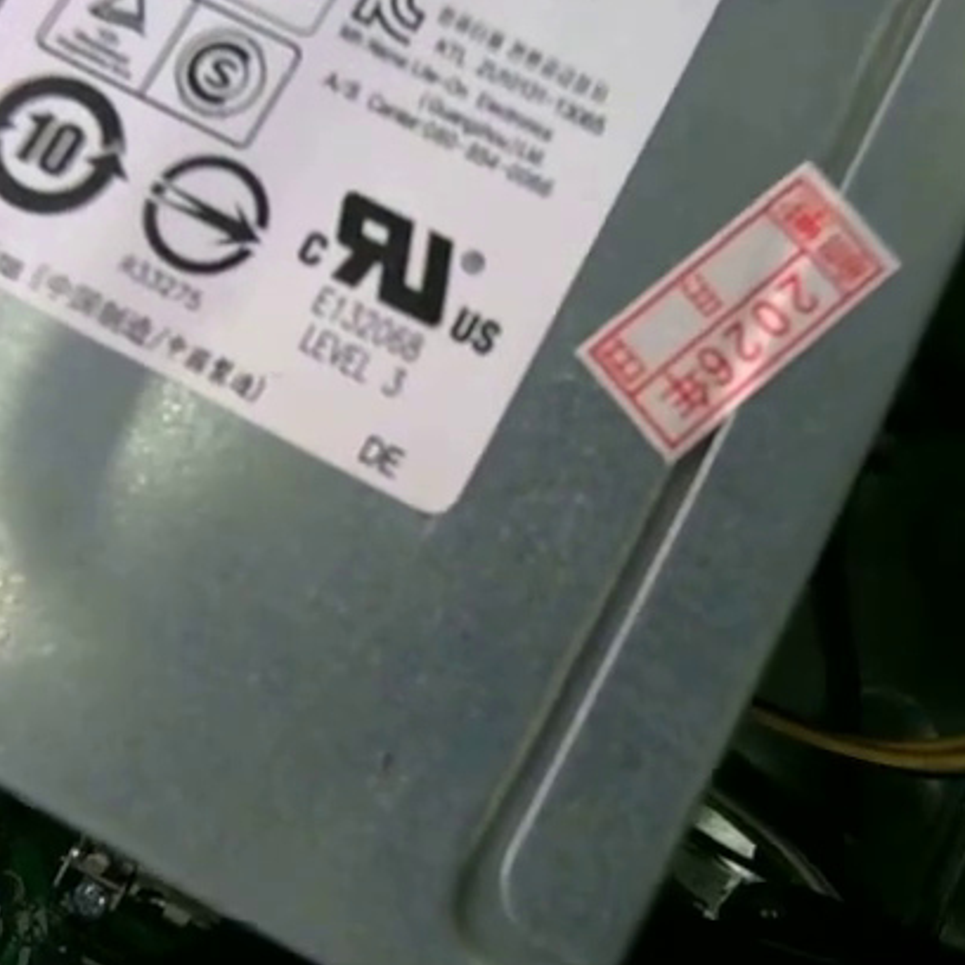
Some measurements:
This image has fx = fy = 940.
- How long is the red-and-white sticker in actual size in inches? Tell me briefly.
- Somewhere around 0.6in.
- At what distance from the camera does the large grey power supply box appear in inches? Tell me briefly.
- Around 1.7in.
- Give me the range from the camera to the red-and-white sticker. Use inches. Tell me briefly.
- Estimated at 1.8in.
